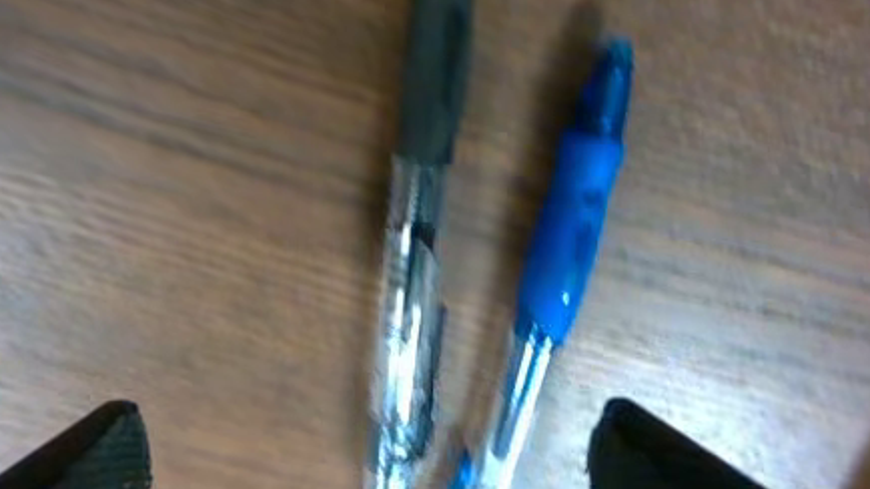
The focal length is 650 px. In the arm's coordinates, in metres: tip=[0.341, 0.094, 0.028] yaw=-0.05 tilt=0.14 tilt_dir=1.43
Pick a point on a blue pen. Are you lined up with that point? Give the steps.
Blue pen: at (590, 151)
Spot straight below the gripper: (373, 318)
Error right in the picture ~ 0.037 m
Error up in the picture ~ 0.036 m
Picture right, in the arm's axes = (cos(yaw), sin(yaw)) = (cos(-0.05), sin(-0.05)) = (0.999, -0.050)
Picture up, in the arm's axes = (-sin(yaw), cos(yaw)) = (0.050, 0.999)
Move = error right * picture right + error up * picture up = 0.037 * (0.999, -0.050) + 0.036 * (0.050, 0.999) = (0.039, 0.034) m
Target = tip + move = (0.341, 0.094) + (0.039, 0.034) = (0.380, 0.128) m
Length of the move = sqrt(0.039**2 + 0.034**2) = 0.052 m
Lined up (within 0.02 m)? 0.052 >= 0.02, so no
